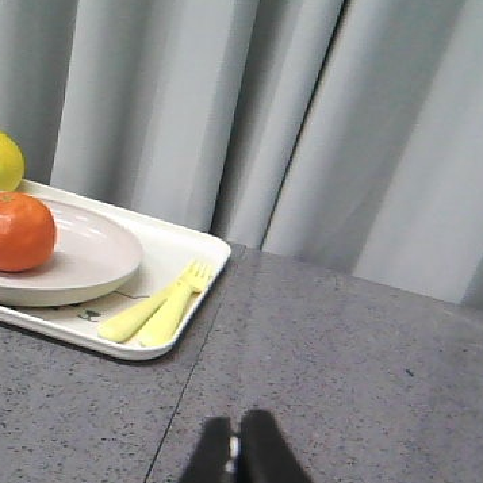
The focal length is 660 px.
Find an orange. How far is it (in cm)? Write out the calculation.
Position in the image: (8, 230)
Edges: (8, 192), (8, 271)
Size in the image = 271 - 192 = 79 px
Real size ~ 6.4 cm
Distance from the camera = focal length * real size / size in the image = 660 * 6.4 / 79 = 53.5 cm
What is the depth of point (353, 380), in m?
0.517
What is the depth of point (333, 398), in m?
0.485
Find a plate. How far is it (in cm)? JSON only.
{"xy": [98, 253], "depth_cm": 64.0}
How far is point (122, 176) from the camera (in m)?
0.723
